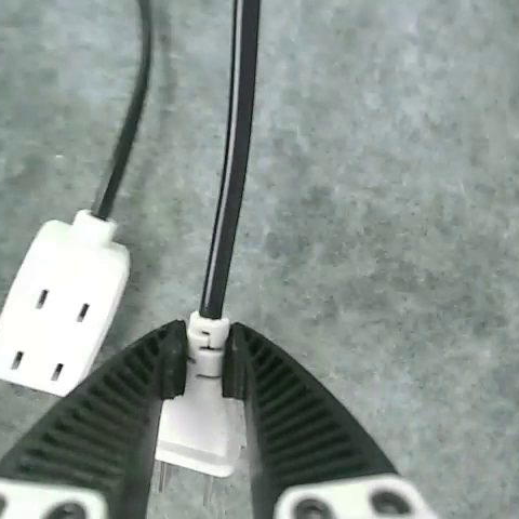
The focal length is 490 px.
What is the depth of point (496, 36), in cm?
16.6
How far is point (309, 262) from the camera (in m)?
0.18
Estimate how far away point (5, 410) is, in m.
0.18
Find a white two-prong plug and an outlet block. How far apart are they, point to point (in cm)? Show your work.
White two-prong plug: pixel (200, 422), depth ≈ 14.0 cm
Outlet block: pixel (56, 309), depth ≈ 15.1 cm
Gap in the image plane ≈ 5.4 cm
Depth gap = 15.1 - 14.0 = 1.1 cm
Straight-line distance = sqrt(gap in the image plane^2 + depth gap^2) = sqrt(5.4^2 + 1.1^2) = 5.5 cm
